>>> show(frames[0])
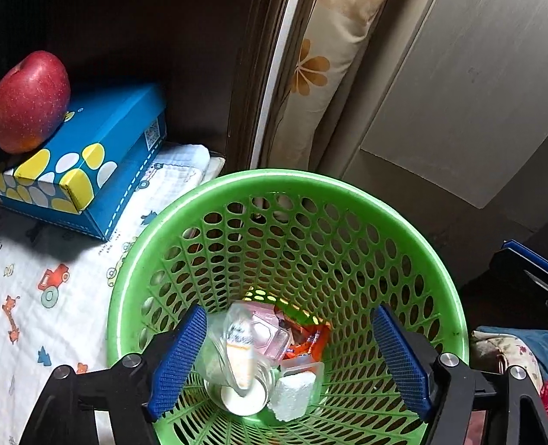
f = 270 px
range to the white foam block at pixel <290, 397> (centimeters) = 27
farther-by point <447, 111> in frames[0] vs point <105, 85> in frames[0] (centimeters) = 16
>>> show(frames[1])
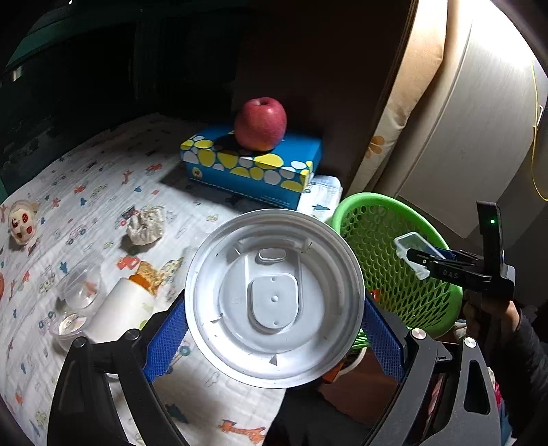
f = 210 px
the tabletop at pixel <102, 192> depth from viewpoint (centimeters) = 33
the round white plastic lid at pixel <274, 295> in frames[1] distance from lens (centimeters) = 11
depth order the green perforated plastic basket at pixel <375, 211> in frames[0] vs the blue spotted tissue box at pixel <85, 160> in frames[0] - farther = green perforated plastic basket
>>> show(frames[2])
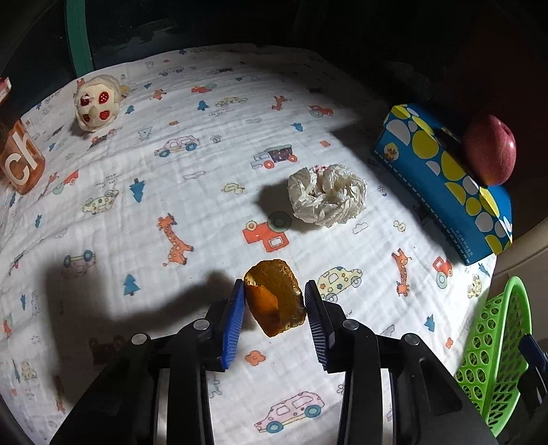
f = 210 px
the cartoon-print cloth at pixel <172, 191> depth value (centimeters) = 19
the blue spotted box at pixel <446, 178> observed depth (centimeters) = 18
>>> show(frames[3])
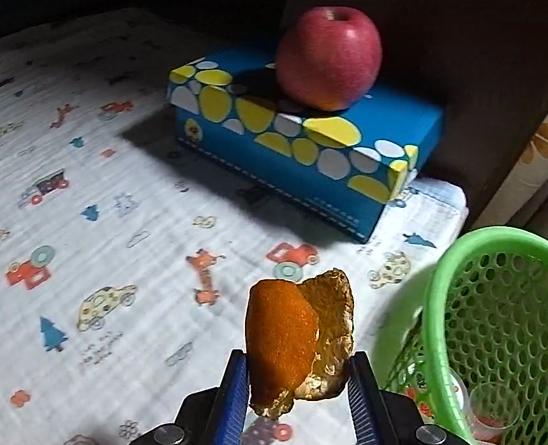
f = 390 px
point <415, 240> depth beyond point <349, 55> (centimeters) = 7
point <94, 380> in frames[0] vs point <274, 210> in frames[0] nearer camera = point <94, 380> in frames[0]
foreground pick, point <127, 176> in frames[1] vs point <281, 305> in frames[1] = point <281, 305> in frames[1]
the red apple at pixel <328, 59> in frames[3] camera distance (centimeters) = 27
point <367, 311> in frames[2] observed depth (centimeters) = 16
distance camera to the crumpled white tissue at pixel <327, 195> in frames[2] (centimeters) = 16
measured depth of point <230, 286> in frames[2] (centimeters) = 16
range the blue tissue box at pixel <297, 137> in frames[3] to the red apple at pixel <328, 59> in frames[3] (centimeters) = 7
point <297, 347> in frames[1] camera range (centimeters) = 10
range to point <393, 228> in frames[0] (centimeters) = 23
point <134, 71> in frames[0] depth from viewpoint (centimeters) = 23
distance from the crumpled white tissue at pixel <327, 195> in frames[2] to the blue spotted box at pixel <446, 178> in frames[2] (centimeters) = 16
